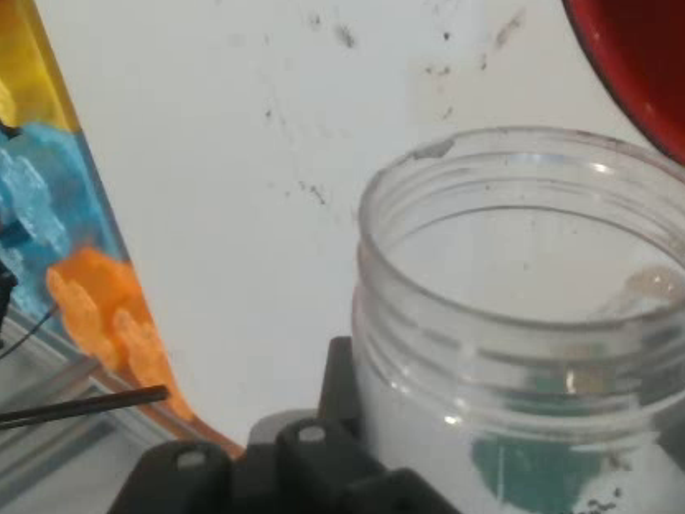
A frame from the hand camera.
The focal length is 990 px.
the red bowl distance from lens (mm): 260
